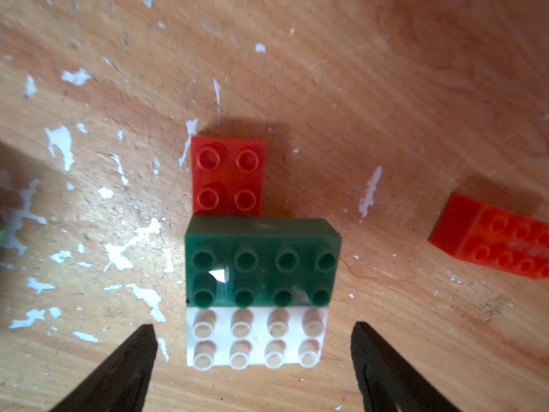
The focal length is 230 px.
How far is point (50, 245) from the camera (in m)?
0.124
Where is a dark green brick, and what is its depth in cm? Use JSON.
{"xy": [276, 256], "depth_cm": 9.1}
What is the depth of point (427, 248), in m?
0.150
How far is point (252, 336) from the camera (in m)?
0.104
